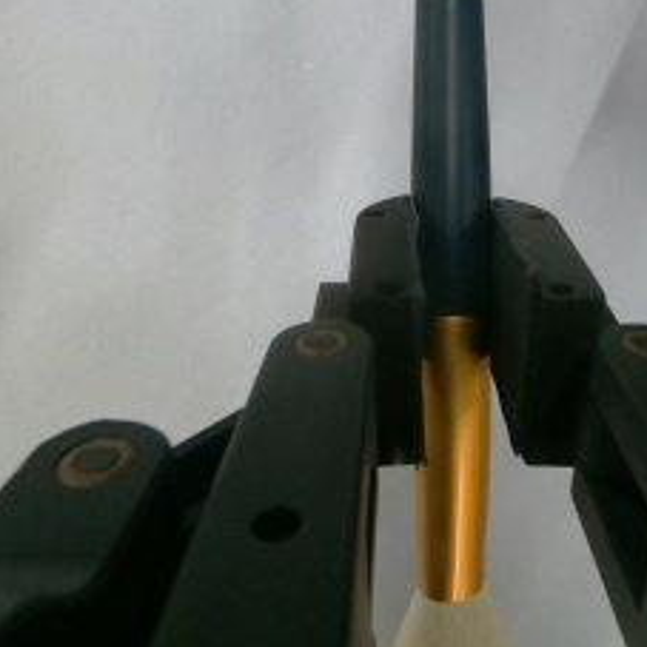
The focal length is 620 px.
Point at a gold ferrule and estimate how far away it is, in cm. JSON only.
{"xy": [451, 477], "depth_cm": 11.0}
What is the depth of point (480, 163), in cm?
11.3
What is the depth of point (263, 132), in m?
0.165
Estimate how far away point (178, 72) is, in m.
0.160
